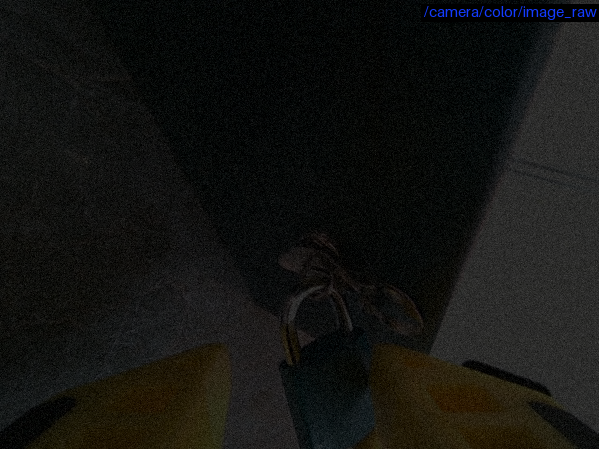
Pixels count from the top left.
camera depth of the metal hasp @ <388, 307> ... 4 inches
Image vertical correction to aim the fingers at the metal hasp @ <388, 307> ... Up
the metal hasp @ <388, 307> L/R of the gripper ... Right
